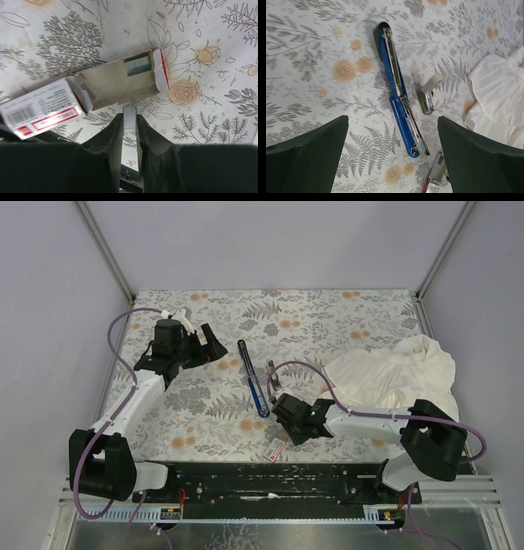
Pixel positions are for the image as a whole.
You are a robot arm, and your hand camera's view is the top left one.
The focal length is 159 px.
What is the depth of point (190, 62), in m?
0.137
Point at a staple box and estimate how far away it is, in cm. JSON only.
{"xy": [41, 106], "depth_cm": 13.3}
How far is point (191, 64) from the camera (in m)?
0.138
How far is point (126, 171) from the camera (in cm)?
22.1
